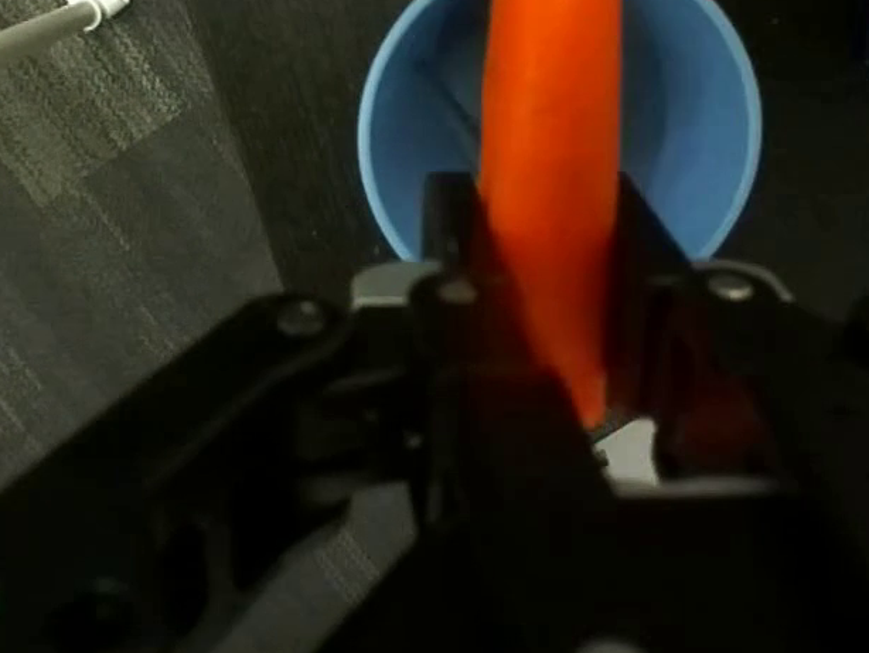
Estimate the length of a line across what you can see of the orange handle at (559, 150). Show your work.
Physical span: about 2.1 cm
Opposite edges: (482, 148), (619, 152)
Span in the image = sqrt((619 - 482)^2 + (152 - 148)^2) = 137 px
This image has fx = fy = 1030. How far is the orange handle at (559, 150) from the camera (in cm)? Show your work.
Distance from the camera = focal length * physical span / span in the image = 1030 * 2.1 / 137 = 15.8 cm
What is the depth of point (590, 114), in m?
0.155
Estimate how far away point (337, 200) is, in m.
0.381
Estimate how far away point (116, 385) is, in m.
1.488
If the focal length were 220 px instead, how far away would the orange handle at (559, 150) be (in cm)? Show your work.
Distance from the camera = focal length * physical span / span in the image = 220 * 2.1 / 137 = 3.4 cm
